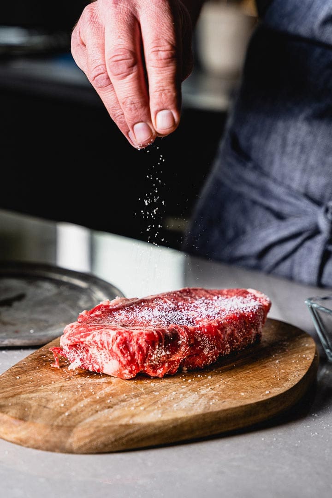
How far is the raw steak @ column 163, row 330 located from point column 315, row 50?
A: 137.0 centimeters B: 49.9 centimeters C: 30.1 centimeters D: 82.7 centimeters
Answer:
B
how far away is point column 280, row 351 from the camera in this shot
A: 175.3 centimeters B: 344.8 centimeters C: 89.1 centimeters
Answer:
C
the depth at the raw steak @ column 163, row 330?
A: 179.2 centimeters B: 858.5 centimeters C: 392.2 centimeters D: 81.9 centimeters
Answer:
D
